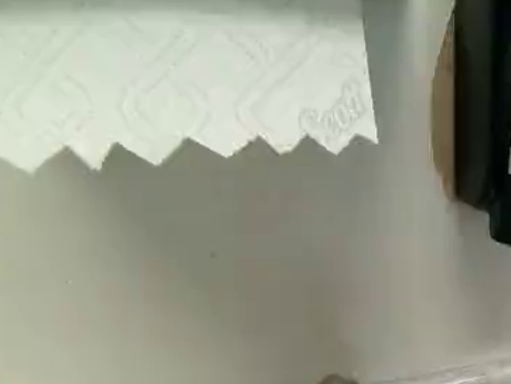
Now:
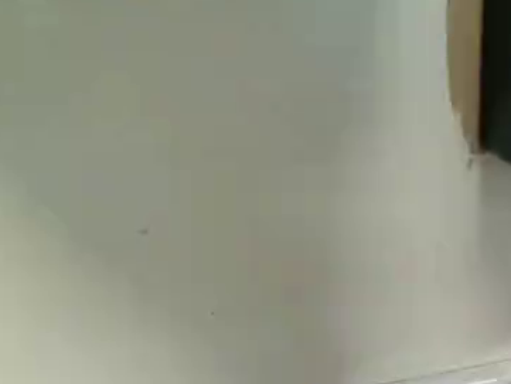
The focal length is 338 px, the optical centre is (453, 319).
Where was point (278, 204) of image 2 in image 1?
[310, 237]
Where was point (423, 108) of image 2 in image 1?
[415, 172]
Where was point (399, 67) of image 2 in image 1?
[398, 147]
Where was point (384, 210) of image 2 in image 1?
[386, 241]
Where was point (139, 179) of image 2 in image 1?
[216, 219]
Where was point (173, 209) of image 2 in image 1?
[236, 240]
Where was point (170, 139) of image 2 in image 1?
[241, 193]
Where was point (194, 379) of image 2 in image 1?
[232, 373]
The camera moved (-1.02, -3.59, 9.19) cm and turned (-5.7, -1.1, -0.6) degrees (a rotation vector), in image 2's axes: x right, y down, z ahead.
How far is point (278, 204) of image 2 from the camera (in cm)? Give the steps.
In image 1: (310, 237)
Lens distortion: small
Corrected for the turn = (310, 237) rotated by (5.7, 1.1, 0.6) degrees = (315, 200)
Parallax in x = 315 - 278 = 37 px
Pixels from centre = 315 - 453 = -138 px
Depth = (focal length × move right - pixels from centre × move ahead) / parallax = (338 × (-1.02) - (-138) × 9.19) / 37 = (-344.76 - (-1268.22)) / 37 = 923.46 / 37 = 25.0 cm
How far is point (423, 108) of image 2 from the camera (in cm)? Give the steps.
In image 1: (415, 172)
Lens distortion: small
Corrected for the turn = (415, 172) rotated by (5.7, 1.1, 0.6) degrees = (422, 130)
Parallax in y = 130 - 108 = 22 px
Pixels from centre = 130 - 319 = -189 px
Depth = (focal length × move down - pixels from centre × move ahead) / parallax = (338 × (-3.59) - (-189) × 9.19) / 22 = (-1213.42 - (-1736.91)) / 22 = 523.49 / 22 = 23.8 cm
